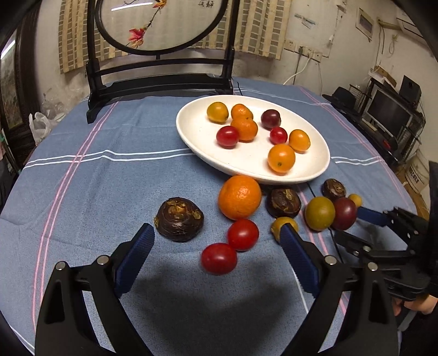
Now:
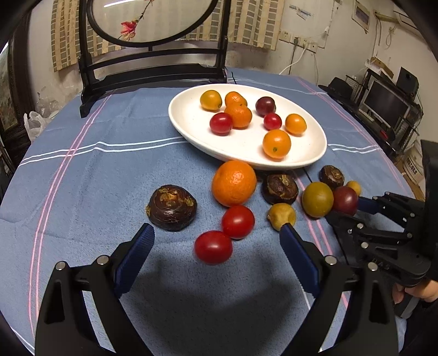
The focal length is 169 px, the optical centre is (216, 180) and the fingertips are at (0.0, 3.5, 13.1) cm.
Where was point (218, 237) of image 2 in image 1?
[223, 249]
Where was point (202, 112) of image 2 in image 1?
[209, 124]
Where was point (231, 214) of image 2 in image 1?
[236, 227]
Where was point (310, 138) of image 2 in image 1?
[314, 152]
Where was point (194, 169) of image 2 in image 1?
[201, 182]
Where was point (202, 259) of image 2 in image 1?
[208, 269]
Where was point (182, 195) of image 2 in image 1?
[190, 208]
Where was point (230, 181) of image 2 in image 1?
[236, 196]
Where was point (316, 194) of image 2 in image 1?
[319, 208]
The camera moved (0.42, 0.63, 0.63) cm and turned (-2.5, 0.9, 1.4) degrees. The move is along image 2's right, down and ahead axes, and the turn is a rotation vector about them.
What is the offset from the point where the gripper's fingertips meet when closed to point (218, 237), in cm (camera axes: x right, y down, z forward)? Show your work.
In image 1: (223, 249)
Lens distortion: small
Corrected for the turn = (223, 249) rotated by (2.5, -0.9, -1.4) degrees = (222, 240)
Shift in x = 222 − 218 = 4 px, too small to triangulate
Estimated depth ≈ 12.3 cm
Right of the camera ≈ 0.1 cm
Down from the camera ≈ 4.4 cm
Offset = (right, down, depth) − fingertips = (0.1, 4.4, 12.3) − (0.0, 3.5, 13.1) = (0.1, 0.9, -0.8) cm
Is that point where the fingertips would close? yes
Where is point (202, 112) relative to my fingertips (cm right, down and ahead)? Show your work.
In image 1: (209, 124)
Lens distortion: small
Corrected for the turn = (209, 124) rotated by (2.5, -0.9, -1.4) degrees = (205, 116)
Shift in y = 116 − 112 = 4 px, too small to triangulate
Estimated depth ≈ 27.3 cm
Right of the camera ≈ -2.4 cm
Down from the camera ≈ -11.7 cm
Offset = (right, down, depth) − fingertips = (-2.4, -11.7, 27.3) − (0.0, 3.5, 13.1) = (-2.4, -15.2, 14.2) cm
Is that point where the fingertips would close? no
